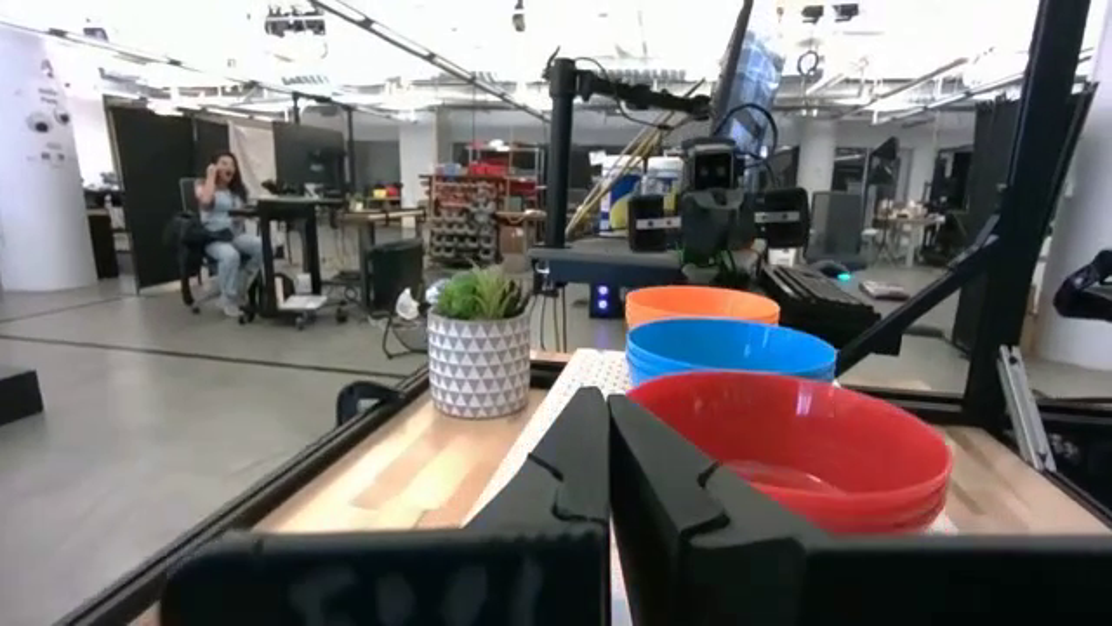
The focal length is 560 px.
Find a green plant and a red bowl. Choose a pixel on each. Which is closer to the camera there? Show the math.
Green plant: at (483, 294), depth ≈ 71.4 cm
Red bowl: at (862, 459), depth ≈ 22.5 cm
Comparison: 22.5 < 71.4
Closer to the camera: red bowl
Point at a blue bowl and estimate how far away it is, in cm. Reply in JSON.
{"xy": [685, 348], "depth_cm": 37.4}
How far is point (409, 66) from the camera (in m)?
4.85
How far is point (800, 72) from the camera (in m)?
4.56
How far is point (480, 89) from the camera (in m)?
4.90
